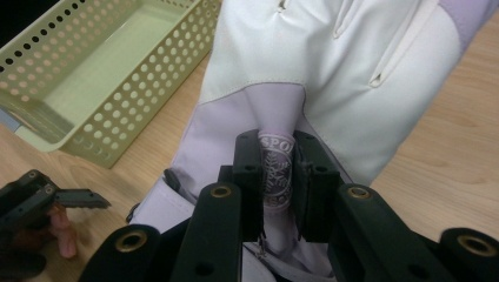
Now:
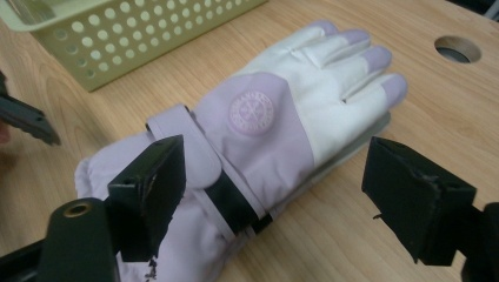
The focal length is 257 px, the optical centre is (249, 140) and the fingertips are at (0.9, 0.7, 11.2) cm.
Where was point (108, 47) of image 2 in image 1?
[114, 130]
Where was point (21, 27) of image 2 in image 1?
[51, 147]
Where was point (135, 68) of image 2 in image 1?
[138, 135]
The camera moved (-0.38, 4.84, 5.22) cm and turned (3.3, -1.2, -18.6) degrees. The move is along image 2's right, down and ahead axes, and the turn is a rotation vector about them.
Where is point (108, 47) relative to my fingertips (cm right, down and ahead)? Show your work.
Same point in image 1: (114, 130)
Lens distortion: small
Corrected for the turn = (114, 130) rotated by (-3.3, 1.2, 18.6) degrees = (129, 104)
Shift in y = 104 - 47 = 57 px
Pixels from centre = 104 - 140 = -36 px
Depth = (focal length × move down - pixels from centre × move ahead) / shift = (257 × 4.84 - (-36) × 5.22) / 57 = (1243.88 - (-187.92)) / 57 = 1431.8 / 57 = 25.1 cm
Right of the camera = (x - centre x) × depth / focal length = (108 - 249) × 25.1 / 257 = -13.8 cm
Down from the camera = (y - centre y) × depth / focal length = (47 - 140) × 25.1 / 257 = -9.1 cm
Offset = (right, down, depth) - fingertips = (-13.8, -9.1, 25.1) - (0.9, 0.7, 11.2) = (-14.7, -9.8, 13.9) cm
If I closed now, would that point be between the fingertips? no
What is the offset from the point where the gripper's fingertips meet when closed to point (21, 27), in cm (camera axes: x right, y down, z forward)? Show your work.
Same point in image 1: (51, 147)
Lens distortion: small
Corrected for the turn = (51, 147) rotated by (-3.3, 1.2, 18.6) degrees = (66, 100)
Shift in y = 100 - 27 = 73 px
Pixels from centre = 100 - 140 = -40 px
Depth = (focal length × move down - pixels from centre × move ahead) / shift = (257 × 4.84 - (-40) × 5.22) / 73 = (1243.88 - (-208.8)) / 73 = 1452.68 / 73 = 19.9 cm
Right of the camera ≈ -17.8 cm
Down from the camera ≈ -8.9 cm
Offset = (right, down, depth) - fingertips = (-17.8, -8.9, 19.9) - (0.9, 0.7, 11.2) = (-18.7, -9.6, 8.7) cm
If I closed now, would that point be between the fingertips? no
